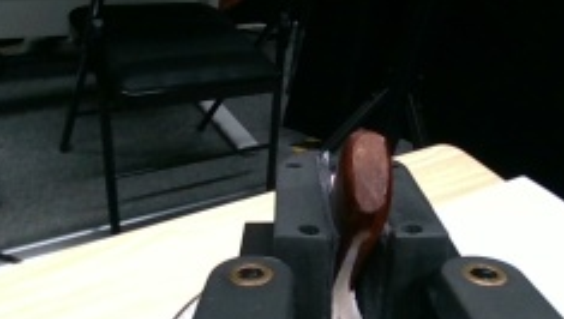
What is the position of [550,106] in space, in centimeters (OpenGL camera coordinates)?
(56.0, 10.9, -106.9)

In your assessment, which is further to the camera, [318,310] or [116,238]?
[116,238]

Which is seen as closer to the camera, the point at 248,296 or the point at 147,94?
the point at 248,296

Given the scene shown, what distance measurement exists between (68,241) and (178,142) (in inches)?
18.56

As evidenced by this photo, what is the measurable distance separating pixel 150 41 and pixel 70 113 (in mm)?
395

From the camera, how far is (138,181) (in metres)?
1.418

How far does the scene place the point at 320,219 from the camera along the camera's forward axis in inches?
3.44

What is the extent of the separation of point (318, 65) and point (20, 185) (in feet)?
2.884

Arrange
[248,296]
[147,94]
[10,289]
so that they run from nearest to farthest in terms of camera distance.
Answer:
[248,296] < [10,289] < [147,94]

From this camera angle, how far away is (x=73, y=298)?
1.168 ft

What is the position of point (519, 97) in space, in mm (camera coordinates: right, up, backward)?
(521, 136, -1132)

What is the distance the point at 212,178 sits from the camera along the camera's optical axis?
149.1 cm

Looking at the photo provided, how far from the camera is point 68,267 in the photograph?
378mm

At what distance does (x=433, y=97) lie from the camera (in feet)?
4.436

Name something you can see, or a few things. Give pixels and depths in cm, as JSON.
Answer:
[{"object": "spoon", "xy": [358, 190], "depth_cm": 8.5}]

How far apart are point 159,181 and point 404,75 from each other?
0.712 m

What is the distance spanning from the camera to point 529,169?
1.130 m

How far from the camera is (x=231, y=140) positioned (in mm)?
1595
